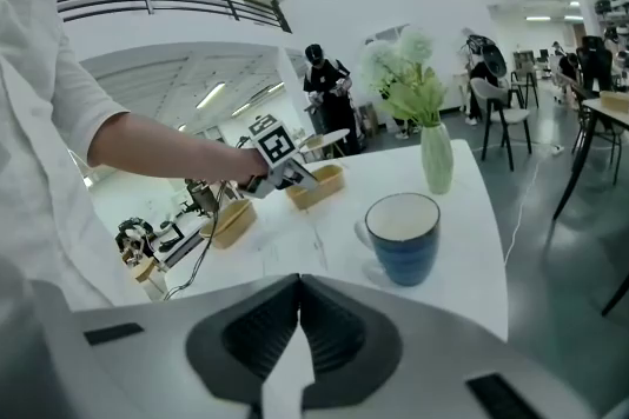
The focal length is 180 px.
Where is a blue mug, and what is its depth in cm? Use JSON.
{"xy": [398, 228], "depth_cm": 15.4}
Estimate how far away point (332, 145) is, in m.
1.65
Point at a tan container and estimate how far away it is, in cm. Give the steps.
Position in the image: (332, 183)
Opposite edges: (292, 200), (341, 172)
Apparent size = sqrt((341 - 292)^2 + (200 - 172)^2) = 56 px
Real size ≈ 14.7 cm
Distance from the camera = focal length * real size / apparent size = 180 * 14.7 / 56 = 47.2 cm
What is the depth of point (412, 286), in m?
0.18
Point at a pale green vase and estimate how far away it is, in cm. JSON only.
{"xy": [437, 159], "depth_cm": 25.6}
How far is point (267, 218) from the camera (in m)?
0.50
